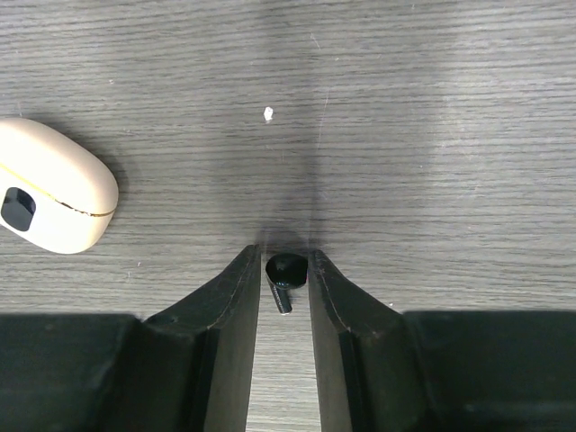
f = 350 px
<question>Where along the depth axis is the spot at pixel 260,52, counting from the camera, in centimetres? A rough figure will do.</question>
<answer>About 12 centimetres.</answer>
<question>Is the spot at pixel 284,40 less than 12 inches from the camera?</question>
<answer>Yes.</answer>
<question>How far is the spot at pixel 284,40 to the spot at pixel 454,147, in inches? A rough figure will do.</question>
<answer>About 3 inches.</answer>
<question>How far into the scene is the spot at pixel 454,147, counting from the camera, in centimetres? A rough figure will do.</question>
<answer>About 13 centimetres.</answer>
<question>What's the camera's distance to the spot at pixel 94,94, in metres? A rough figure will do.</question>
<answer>About 0.13 metres.</answer>
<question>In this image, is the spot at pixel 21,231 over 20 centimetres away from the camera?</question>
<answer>No.</answer>
